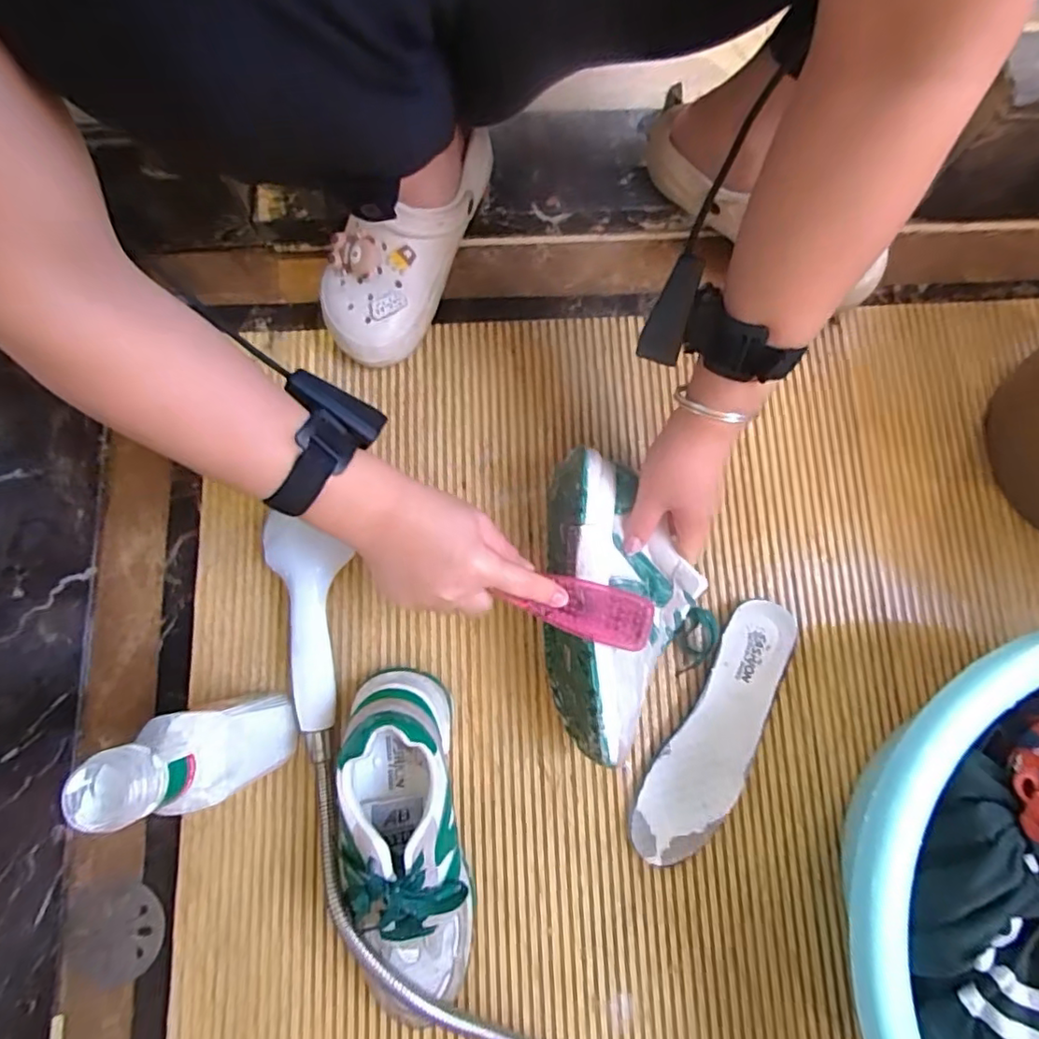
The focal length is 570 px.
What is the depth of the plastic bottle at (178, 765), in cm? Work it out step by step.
Opposite edges: (61, 793), (297, 735)
True span across the line of sight ~ 16.8 cm
Span in pixels = sqrt((297 - 61)**2 + (793 - 735)**2) = 243 px
Distance = focal length * true span / span in pixels = 570 * 16.8 / 243 = 39.4 cm
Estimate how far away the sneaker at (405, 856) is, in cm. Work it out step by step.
Opposite edges: (392, 668), (432, 999)
True span across the line of sight ~ 25.0 cm
Span in pixels = sqrt((432 - 392)**2 + (999 - 668)**2) = 333 px
Distance = focal length * true span / span in pixels = 570 * 25.0 / 333 = 42.8 cm
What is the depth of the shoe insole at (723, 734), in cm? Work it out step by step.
Opposite edges: (786, 610), (649, 864)
True span across the line of sight ~ 24.5 cm
Span in pixels = sqrt((786 - 649)**2 + (864 - 610)**2) = 289 px
Distance = focal length * true span / span in pixels = 570 * 24.5 / 289 = 48.3 cm
